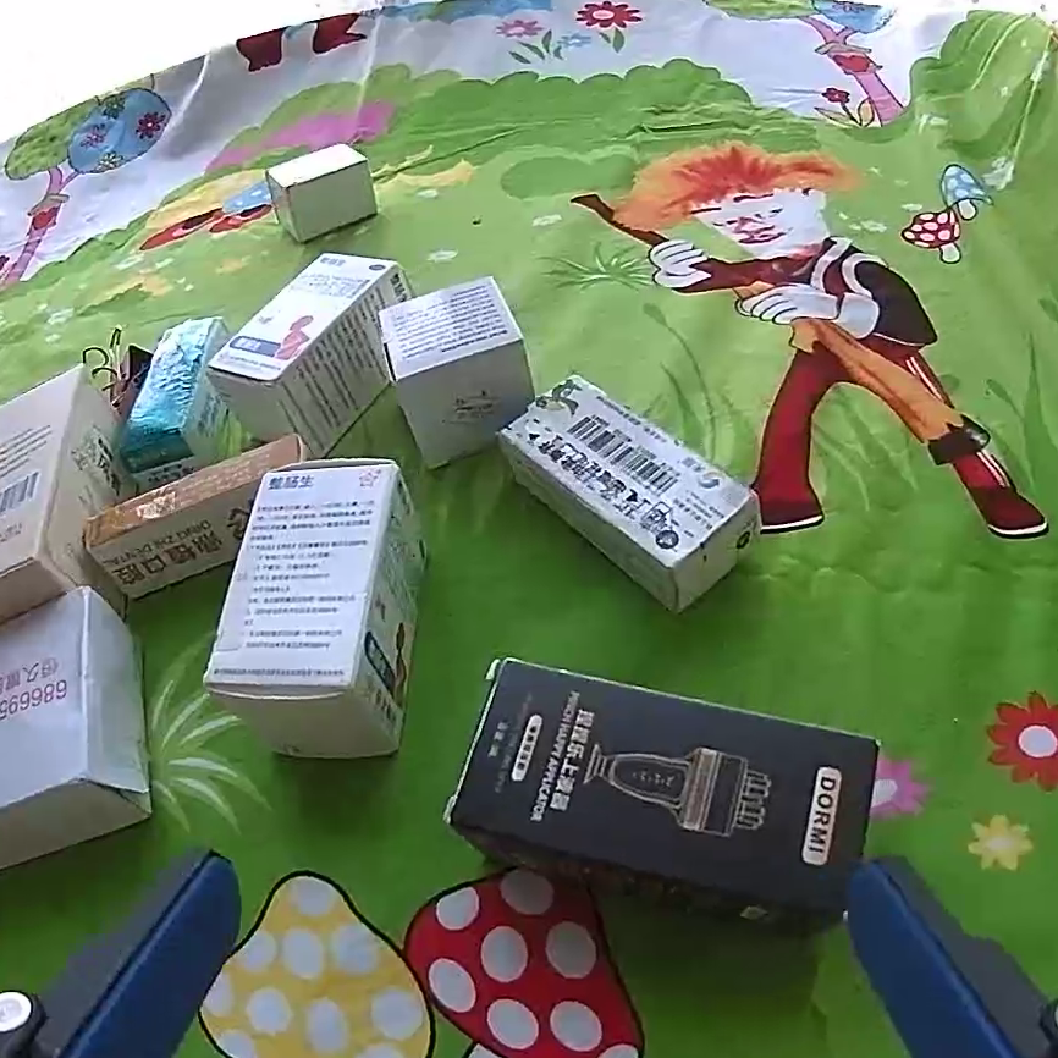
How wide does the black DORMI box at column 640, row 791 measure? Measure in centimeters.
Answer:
4.0
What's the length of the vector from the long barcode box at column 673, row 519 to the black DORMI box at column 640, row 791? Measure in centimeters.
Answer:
7.6
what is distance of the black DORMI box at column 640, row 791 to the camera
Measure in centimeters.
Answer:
14.4
